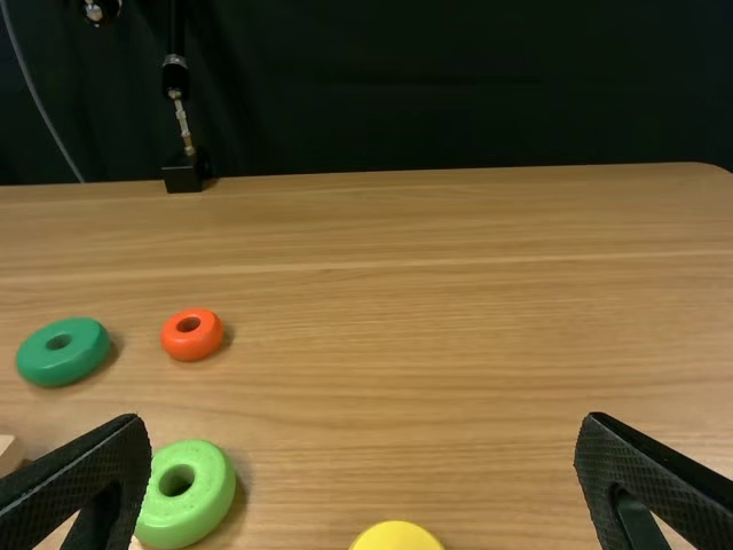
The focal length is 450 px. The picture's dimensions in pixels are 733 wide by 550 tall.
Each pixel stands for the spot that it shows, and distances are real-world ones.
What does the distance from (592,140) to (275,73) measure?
0.47 meters

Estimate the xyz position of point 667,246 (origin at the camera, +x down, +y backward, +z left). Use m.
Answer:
(-0.029, -0.422, -0.295)

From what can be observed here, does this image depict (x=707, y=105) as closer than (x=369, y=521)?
No

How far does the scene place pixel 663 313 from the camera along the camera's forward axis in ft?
1.12

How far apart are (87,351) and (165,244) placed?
18.1 centimetres

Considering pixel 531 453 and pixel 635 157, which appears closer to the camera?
pixel 531 453

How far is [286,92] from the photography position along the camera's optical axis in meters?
0.64

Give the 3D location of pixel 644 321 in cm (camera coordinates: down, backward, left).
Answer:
(3.4, -33.6, -21.7)

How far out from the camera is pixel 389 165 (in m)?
0.69

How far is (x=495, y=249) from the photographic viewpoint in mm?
430

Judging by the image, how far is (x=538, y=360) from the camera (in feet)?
1.01

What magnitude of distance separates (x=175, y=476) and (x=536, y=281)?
309 mm

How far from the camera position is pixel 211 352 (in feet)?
1.05

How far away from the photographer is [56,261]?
44.6cm

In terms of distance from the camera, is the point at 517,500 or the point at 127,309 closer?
the point at 517,500

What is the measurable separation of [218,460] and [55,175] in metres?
0.69

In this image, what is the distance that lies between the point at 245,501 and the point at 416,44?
22.99 inches

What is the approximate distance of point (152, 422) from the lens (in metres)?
0.28

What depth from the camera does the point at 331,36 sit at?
59.8 centimetres

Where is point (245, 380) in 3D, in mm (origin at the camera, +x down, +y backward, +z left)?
(71, -303, 77)

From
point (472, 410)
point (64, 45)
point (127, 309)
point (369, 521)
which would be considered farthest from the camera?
point (64, 45)

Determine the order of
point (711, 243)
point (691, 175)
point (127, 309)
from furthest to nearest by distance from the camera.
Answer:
point (691, 175)
point (711, 243)
point (127, 309)

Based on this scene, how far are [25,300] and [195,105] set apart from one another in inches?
15.13
